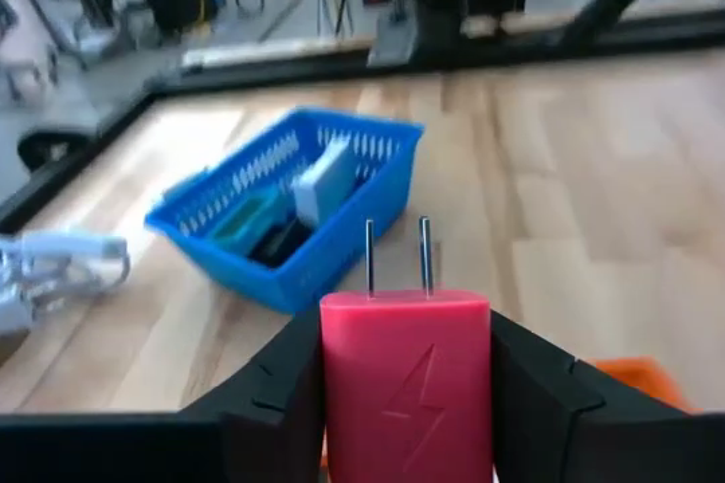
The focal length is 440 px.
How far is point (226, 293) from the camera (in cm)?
28.0
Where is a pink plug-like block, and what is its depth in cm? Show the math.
Pixel: (406, 336)
Endpoints: (326, 388), (489, 385)
Span in the image = √((489 - 326)² + (388 - 385)²) = 163 px
True span ≈ 2.7 cm
Depth = focal length × true span / span in the image = 440 × 2.7 / 163 = 7.3 cm
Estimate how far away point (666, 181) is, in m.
0.297
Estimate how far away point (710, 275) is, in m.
0.234
